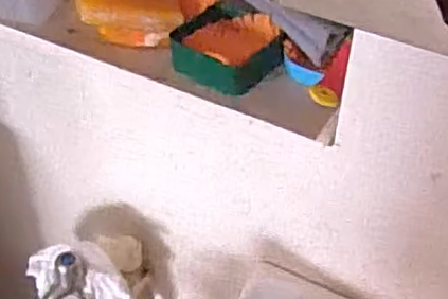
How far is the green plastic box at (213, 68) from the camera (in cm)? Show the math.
Edge pixels: (180, 27), (266, 77)
Physical span ≈ 8.8 cm
Apparent span = sqrt((266 - 180)^2 + (77 - 27)^2) = 99 px
Focal length ≈ 690 px
Depth = focal length * physical span / apparent span = 690 * 8.8 / 99 = 61.3 cm
